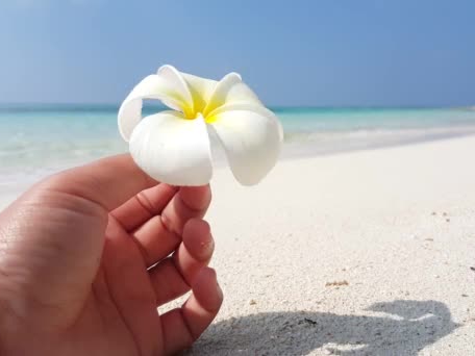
Operator: Compared to 2 cm, is the white flower petal at (173,149) wider?
Robot: Yes
Operator: The plumeria flower at (191,126), length end to end? Give it in centimetres. Just the number.
Robot: 7
Operator: I want to know how far the white flower petal at (173,149) is from the camera. Give it in centimetres. Just the number.
Robot: 32
Operator: the depth at the plumeria flower at (191,126)? Give it in centimetres. Just the number.
Robot: 33
